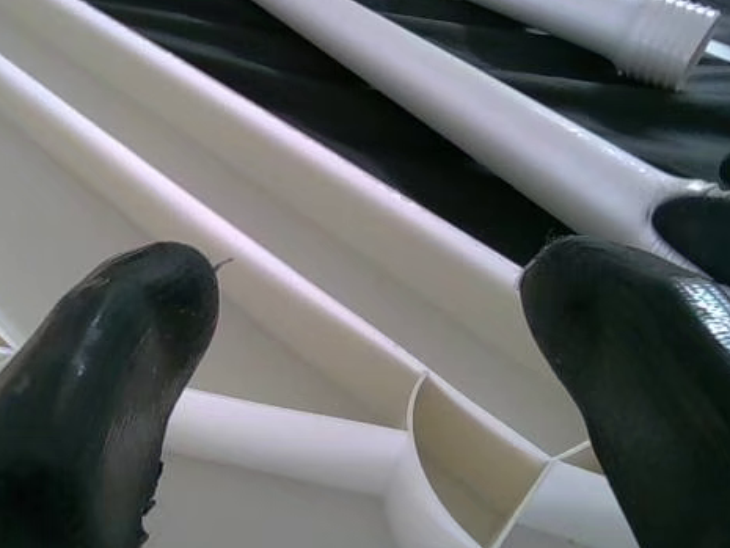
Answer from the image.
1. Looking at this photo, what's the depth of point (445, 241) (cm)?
I'd say 23.4 cm.
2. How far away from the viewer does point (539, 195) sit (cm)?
28.4 cm from the camera.
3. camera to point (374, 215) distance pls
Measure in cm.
25.0 cm or so.
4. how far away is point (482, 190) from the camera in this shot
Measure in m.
It's roughly 0.321 m from the lens.
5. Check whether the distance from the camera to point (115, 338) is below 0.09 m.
yes
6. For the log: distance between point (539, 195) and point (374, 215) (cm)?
roughly 8.1 cm
